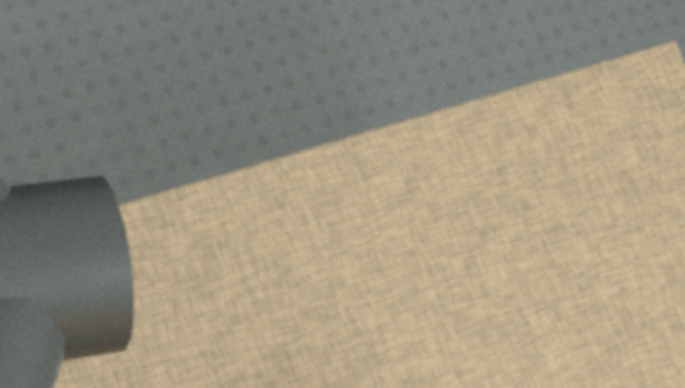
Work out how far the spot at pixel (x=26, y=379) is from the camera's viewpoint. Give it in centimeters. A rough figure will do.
Roughly 60 cm.
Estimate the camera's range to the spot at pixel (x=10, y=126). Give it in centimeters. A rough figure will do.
Roughly 165 cm.
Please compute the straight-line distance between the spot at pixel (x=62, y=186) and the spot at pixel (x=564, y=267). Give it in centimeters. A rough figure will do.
Roughly 52 cm.
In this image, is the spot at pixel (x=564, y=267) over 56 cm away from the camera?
Yes.
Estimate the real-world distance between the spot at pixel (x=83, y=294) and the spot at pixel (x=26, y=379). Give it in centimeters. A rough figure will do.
Roughly 5 cm.
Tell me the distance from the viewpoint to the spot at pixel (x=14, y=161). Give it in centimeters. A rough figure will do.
Roughly 164 cm.
